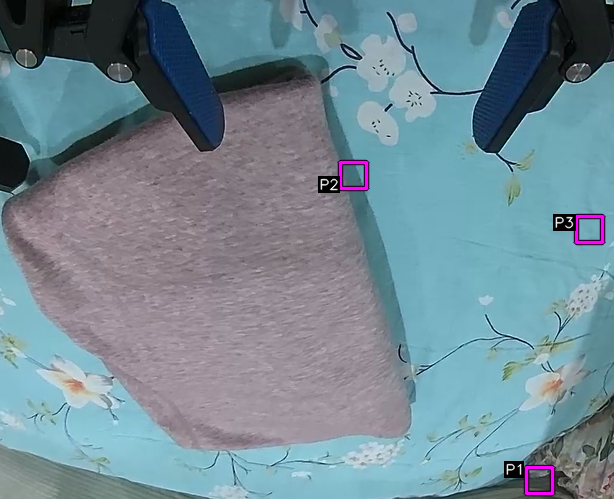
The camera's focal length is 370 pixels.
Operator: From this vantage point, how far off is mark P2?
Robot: about 19.8 centimetres
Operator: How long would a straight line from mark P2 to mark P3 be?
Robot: about 18.7 centimetres
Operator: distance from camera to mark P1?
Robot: about 46.0 centimetres
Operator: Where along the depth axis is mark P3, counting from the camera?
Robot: about 21.4 centimetres
